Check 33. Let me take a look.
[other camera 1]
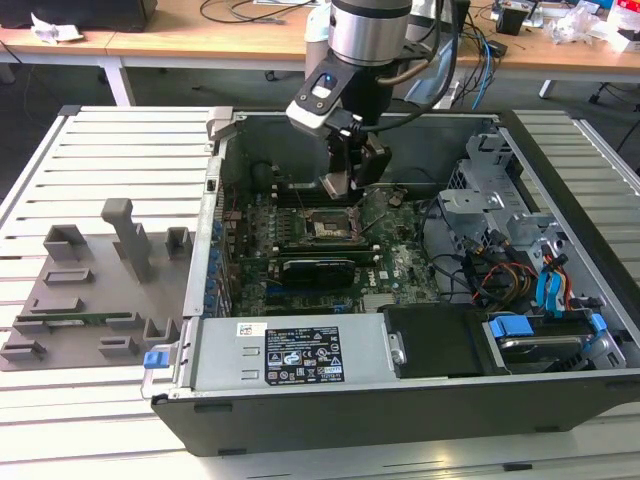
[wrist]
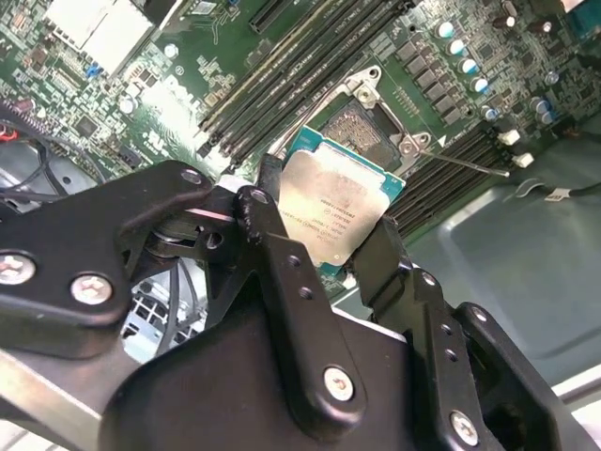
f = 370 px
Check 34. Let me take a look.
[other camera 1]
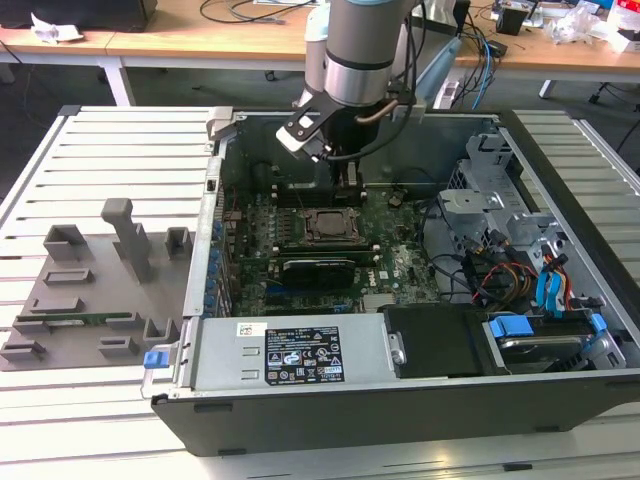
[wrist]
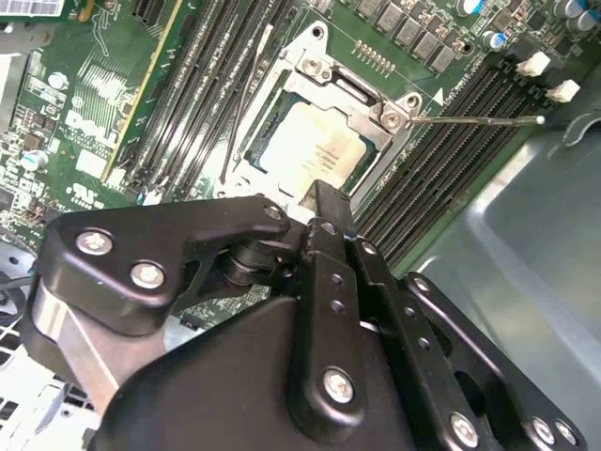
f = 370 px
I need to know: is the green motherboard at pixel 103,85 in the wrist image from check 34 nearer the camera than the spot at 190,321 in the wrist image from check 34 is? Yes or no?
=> yes
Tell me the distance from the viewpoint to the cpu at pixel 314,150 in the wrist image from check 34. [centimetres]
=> 18.7 cm, roughly.
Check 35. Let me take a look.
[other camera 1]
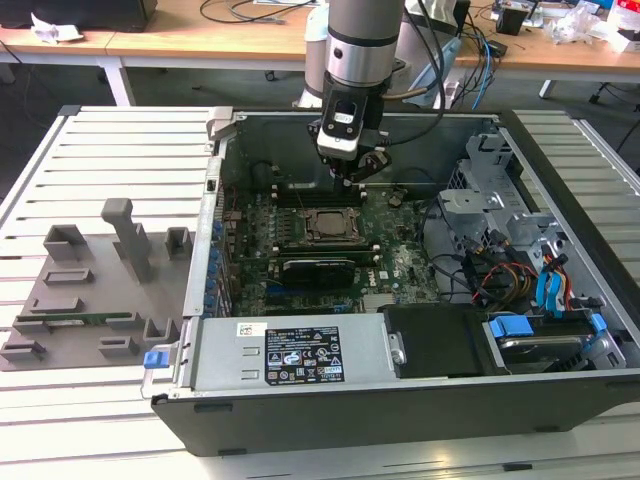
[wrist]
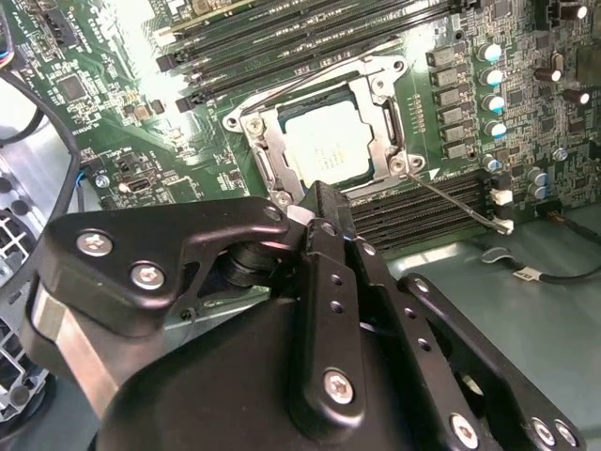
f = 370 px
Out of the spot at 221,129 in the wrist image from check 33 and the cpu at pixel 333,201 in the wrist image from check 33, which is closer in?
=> That would be the cpu at pixel 333,201 in the wrist image from check 33.
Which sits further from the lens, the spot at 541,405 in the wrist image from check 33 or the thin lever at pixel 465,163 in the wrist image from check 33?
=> I'd go with the thin lever at pixel 465,163 in the wrist image from check 33.
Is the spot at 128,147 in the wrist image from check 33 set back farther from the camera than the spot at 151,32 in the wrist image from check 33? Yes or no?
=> yes
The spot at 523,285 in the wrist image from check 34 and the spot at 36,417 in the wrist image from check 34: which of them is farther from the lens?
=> That would be the spot at 36,417 in the wrist image from check 34.
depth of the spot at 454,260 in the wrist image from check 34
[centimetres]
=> I'd estimate 20.2 cm.
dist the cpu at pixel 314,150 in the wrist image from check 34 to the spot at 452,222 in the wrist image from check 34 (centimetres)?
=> Approximately 9.4 cm.
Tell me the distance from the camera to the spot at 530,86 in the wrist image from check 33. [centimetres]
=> It's 23.8 cm away.
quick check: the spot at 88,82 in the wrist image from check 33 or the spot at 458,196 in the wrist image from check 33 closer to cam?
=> Pretty sure it's the spot at 88,82 in the wrist image from check 33.
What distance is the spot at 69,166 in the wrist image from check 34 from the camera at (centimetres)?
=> Roughly 19.8 cm.
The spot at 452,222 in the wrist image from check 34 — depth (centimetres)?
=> I'd say 21.6 cm.
